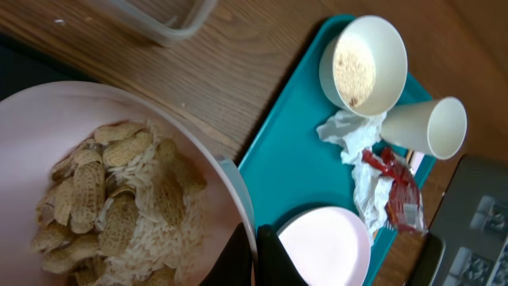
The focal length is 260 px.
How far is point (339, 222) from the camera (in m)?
0.381
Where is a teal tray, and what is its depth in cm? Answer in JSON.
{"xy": [295, 174], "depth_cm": 34.7}
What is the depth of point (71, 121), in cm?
10.9
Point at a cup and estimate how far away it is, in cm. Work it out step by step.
Position in the image: (424, 127)
Edges: (416, 150), (433, 100)
Span in the image = √((433 − 416)² + (150 − 100)²) = 53 px
Physical span ≈ 6.7 cm
Distance = focal length × physical span / span in the image = 260 × 6.7 / 53 = 32.9 cm
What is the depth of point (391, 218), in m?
0.392
